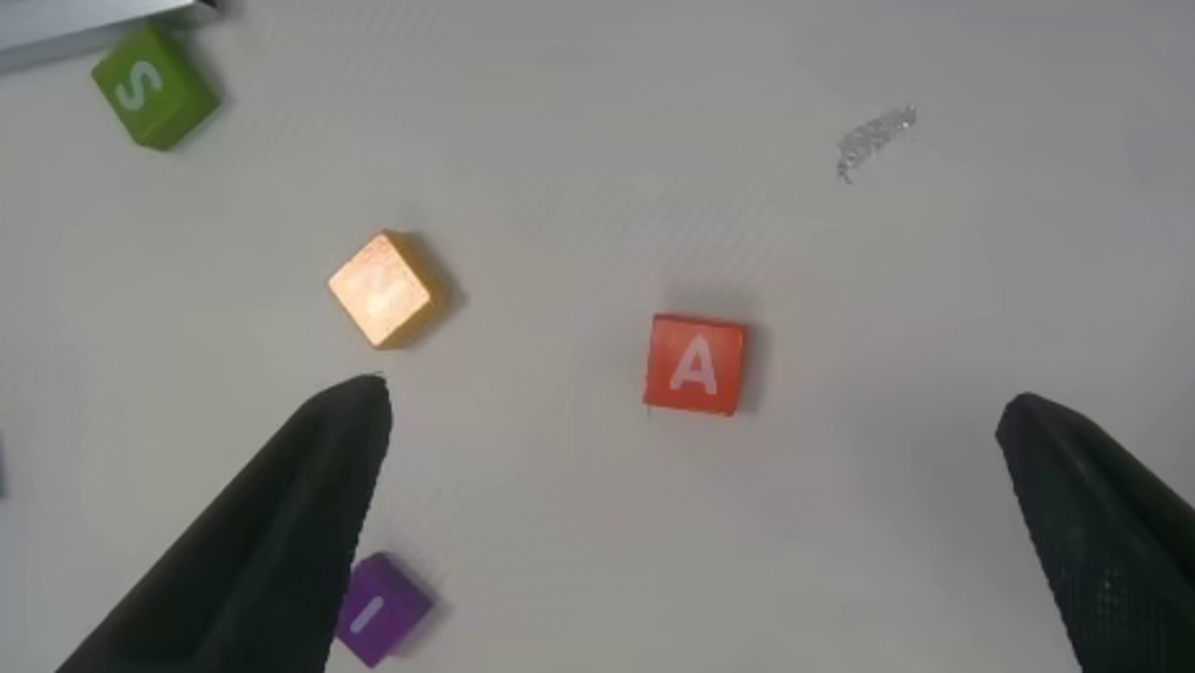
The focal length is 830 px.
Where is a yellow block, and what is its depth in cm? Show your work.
Pixel: (387, 295)
Endpoints: (358, 252), (415, 325)
Apparent size = √((415 - 358)² + (325 - 252)²) = 93 px
True size ≈ 3.1 cm
Distance from the camera = focal length · true size / apparent size = 830 · 3.1 / 93 = 27.7 cm
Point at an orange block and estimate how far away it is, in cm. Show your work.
Pixel: (699, 346)
Endpoints: (648, 357), (742, 370)
Apparent size = √((742 - 648)² + (370 - 357)²) = 95 px
True size ≈ 3.0 cm
Distance from the camera = focal length · true size / apparent size = 830 · 3.0 / 95 = 26.2 cm
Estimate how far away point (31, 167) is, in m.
0.316
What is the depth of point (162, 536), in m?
0.328
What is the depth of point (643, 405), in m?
0.289
